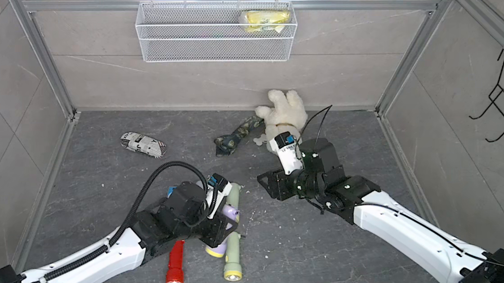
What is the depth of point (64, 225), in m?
0.954
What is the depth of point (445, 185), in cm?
97.5
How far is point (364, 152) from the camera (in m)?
1.111
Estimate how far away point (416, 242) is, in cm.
48.4
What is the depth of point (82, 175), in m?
1.055
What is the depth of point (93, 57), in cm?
109.1
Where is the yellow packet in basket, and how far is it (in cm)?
(259, 20), 86.3 cm
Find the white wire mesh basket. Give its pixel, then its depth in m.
(238, 32), 0.913 m
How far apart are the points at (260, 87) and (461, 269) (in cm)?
84.8
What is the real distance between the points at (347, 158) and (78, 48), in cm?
96.4
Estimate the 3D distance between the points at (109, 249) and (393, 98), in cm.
111.7
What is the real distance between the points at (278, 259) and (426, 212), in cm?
51.8
